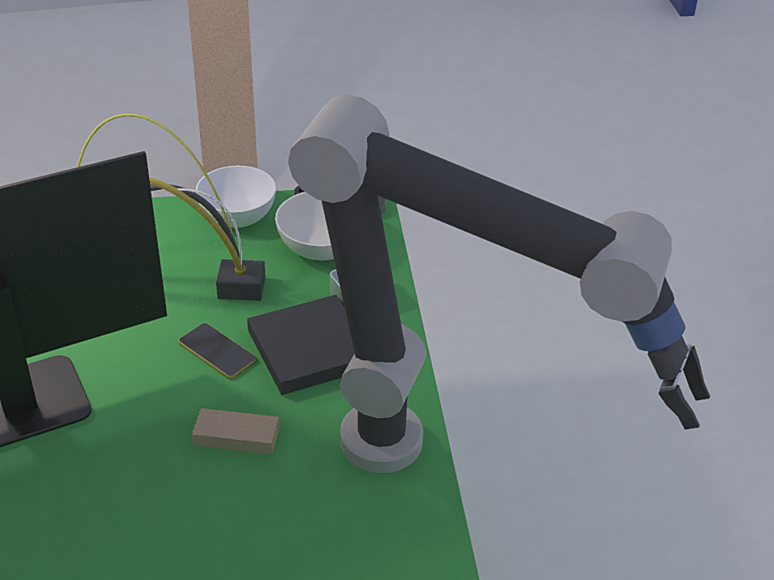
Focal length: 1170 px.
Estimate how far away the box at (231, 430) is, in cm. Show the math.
True size ≈ 13.9 cm
Endpoints: (194, 426), (277, 435)
Size in pixels = √((277 − 194)² + (435 − 426)²) = 83 px
Distance = focal length × true size ÷ size in pixels = 1170 × 13.9 ÷ 83 = 195.9 cm
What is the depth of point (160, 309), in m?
2.030
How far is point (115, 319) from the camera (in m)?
1.996
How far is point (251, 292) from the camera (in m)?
2.221
